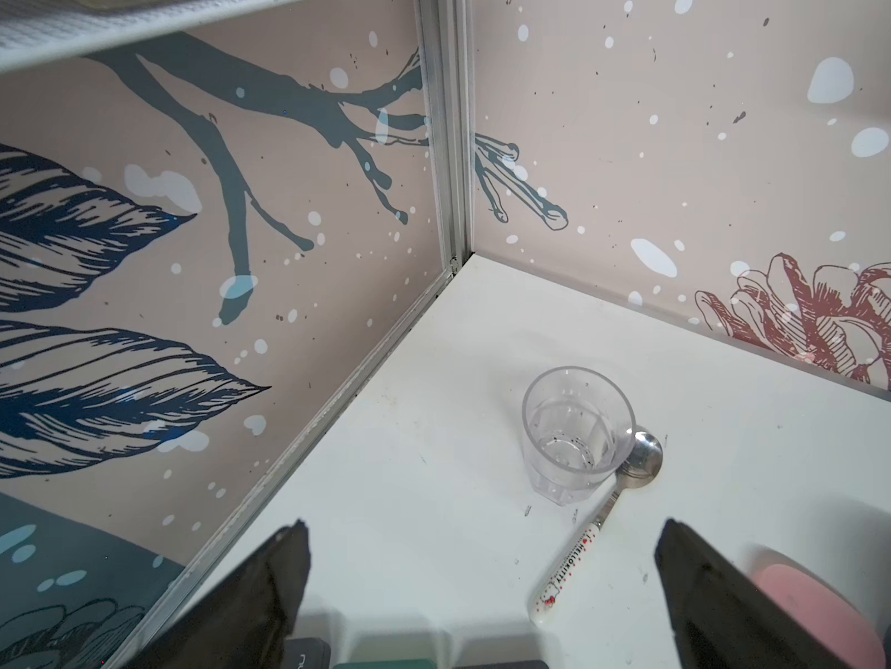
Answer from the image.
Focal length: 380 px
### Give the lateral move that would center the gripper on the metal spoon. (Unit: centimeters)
right 13.6cm

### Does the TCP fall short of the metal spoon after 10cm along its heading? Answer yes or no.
yes

